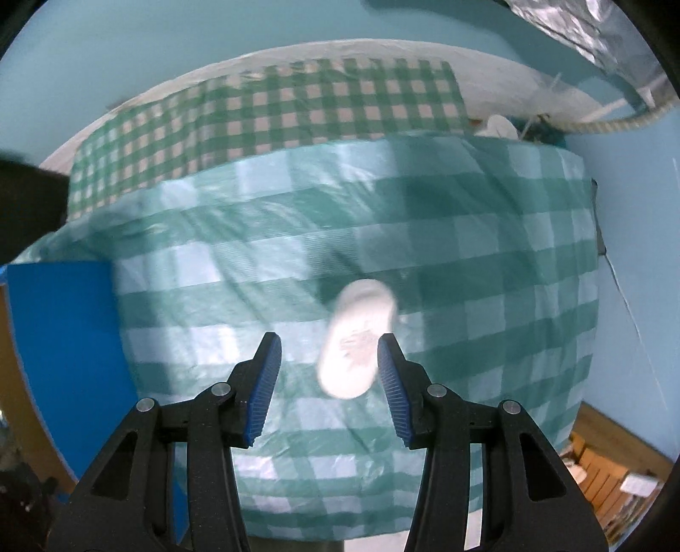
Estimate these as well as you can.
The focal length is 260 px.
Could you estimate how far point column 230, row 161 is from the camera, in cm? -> 16.3cm
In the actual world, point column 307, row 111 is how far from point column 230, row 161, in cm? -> 42.5cm
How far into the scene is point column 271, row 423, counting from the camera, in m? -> 0.176m
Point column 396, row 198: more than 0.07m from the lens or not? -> yes
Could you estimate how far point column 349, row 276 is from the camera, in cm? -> 16.7cm
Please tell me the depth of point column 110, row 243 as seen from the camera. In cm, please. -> 16.7cm
